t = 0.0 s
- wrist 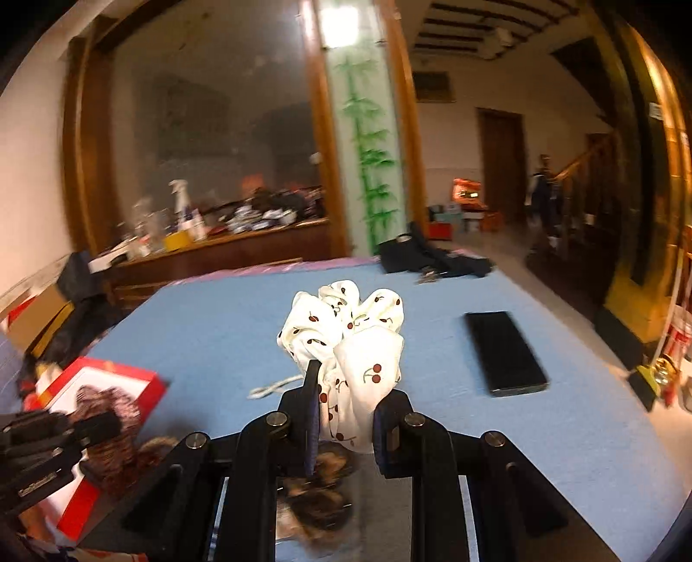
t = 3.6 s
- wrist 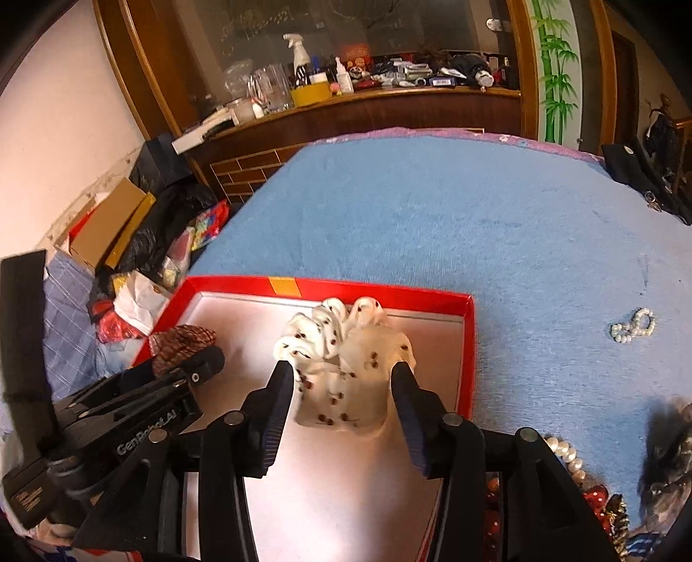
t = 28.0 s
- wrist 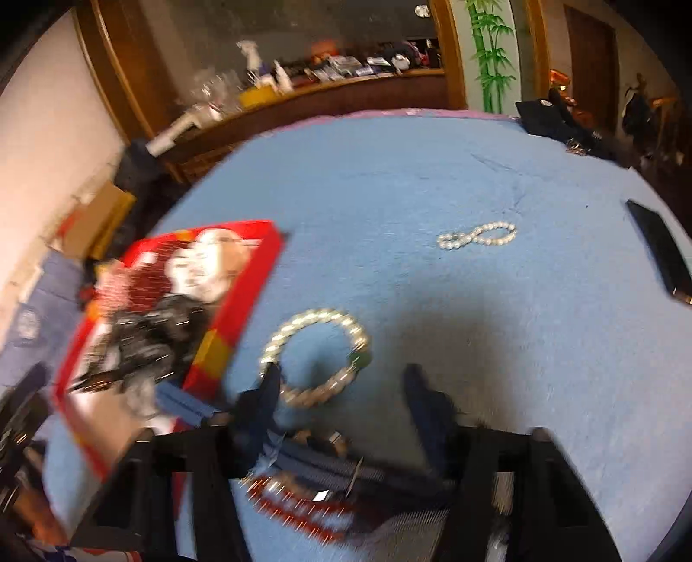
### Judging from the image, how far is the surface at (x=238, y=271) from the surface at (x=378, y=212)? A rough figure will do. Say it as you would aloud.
fourteen centimetres

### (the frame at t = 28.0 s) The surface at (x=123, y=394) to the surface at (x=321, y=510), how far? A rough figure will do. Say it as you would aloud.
sixteen centimetres

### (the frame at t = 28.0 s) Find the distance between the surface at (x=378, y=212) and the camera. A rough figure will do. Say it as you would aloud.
twenty-five centimetres

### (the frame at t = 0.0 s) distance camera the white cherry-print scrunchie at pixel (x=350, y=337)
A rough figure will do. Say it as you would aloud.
eleven centimetres

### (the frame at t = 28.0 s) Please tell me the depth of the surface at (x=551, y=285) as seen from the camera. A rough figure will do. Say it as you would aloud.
fifteen centimetres

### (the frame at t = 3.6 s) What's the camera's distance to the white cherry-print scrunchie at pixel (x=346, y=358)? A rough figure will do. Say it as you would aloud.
fourteen centimetres

